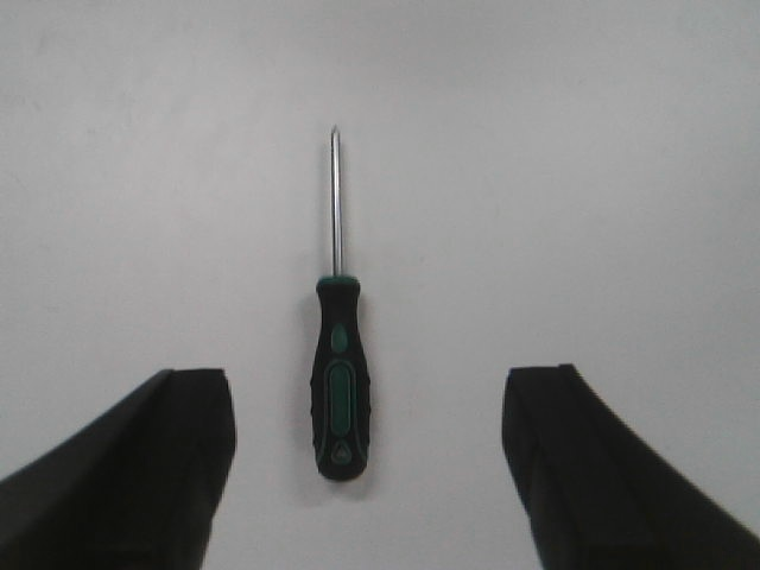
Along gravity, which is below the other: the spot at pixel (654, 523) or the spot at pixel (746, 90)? spot at pixel (746, 90)
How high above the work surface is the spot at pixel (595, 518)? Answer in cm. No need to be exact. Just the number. 26
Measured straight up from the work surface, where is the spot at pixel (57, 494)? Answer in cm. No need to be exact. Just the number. 27
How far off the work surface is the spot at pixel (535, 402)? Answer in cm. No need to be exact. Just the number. 24
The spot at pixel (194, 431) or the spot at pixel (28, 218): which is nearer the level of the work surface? spot at pixel (28, 218)
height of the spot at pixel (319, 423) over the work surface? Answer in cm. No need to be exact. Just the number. 3
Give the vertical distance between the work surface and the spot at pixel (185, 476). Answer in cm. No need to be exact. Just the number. 25
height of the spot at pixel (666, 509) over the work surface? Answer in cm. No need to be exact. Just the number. 26
